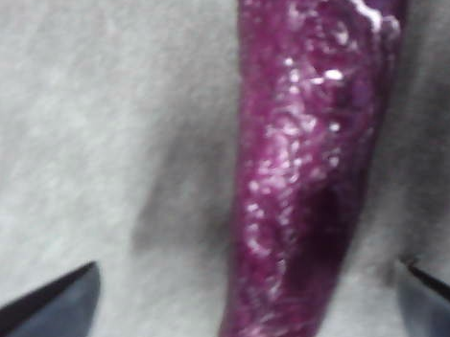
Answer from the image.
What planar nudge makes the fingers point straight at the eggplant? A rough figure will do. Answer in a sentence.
To line the gripper up with the eggplant, it should move 1 inch to the right and 3 inches up.
